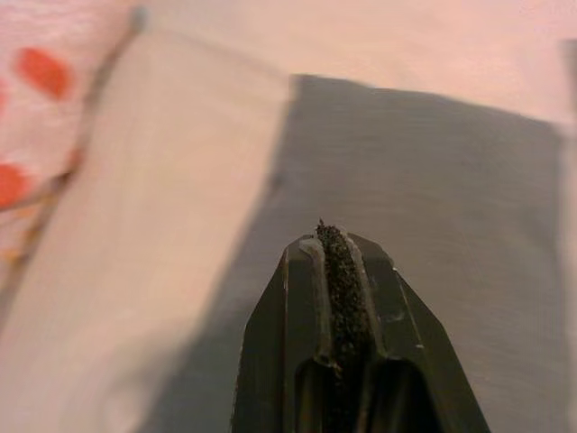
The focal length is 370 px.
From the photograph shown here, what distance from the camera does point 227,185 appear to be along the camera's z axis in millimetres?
410

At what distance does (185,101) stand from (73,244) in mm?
228

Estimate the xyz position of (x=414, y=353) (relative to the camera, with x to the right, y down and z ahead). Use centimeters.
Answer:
(2.0, 2.4, 6.1)

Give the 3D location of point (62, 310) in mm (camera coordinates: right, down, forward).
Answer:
(-226, 99, 356)

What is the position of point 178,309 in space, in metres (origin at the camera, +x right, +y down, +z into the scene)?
(-0.107, 0.094, 0.343)

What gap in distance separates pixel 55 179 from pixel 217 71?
25.4 cm

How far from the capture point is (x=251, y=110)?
0.47 meters

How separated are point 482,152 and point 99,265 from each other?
1.206 ft

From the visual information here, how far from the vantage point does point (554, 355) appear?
7.80 inches

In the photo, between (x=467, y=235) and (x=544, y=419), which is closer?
(x=544, y=419)

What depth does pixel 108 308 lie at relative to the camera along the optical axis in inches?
13.84

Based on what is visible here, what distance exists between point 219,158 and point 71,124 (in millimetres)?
188

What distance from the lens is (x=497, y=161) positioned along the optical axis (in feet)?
0.84

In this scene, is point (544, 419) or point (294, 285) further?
point (544, 419)

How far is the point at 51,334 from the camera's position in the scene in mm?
345

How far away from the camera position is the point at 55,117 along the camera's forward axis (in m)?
0.42

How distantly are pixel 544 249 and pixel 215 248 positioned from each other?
0.28 meters

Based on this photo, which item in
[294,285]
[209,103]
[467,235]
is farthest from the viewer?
[209,103]

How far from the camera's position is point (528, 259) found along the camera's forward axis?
221 mm

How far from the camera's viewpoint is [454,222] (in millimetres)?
229

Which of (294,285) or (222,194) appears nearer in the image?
(294,285)

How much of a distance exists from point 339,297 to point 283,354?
0.02 metres

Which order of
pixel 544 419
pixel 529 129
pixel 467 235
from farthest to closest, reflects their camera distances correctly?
pixel 529 129
pixel 467 235
pixel 544 419
